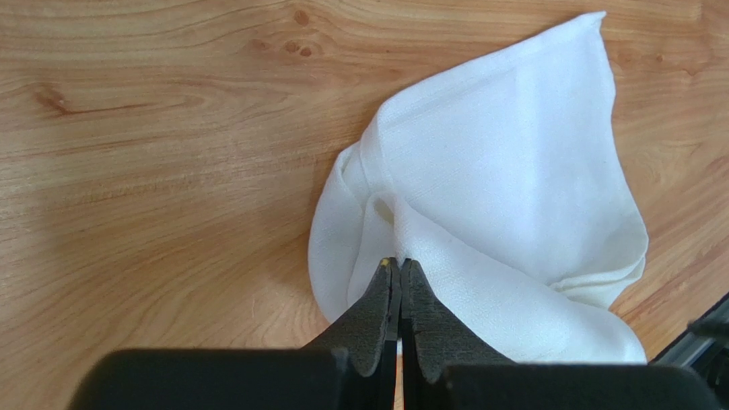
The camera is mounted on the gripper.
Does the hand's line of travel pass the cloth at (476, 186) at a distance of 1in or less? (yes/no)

no

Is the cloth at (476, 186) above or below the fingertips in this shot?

above

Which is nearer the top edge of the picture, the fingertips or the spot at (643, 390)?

the fingertips

